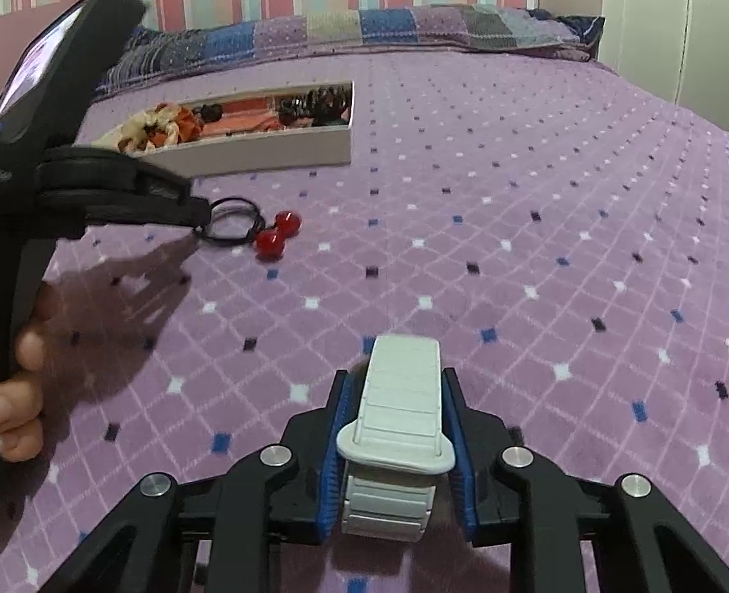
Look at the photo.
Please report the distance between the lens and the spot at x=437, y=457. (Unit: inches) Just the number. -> 3.1
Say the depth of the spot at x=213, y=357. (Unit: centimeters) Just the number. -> 16.5
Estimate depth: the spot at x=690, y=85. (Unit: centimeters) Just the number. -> 97.6
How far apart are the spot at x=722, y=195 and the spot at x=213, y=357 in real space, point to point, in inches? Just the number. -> 17.9
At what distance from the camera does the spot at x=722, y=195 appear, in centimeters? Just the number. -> 27.0
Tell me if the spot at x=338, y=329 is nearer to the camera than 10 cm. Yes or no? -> no
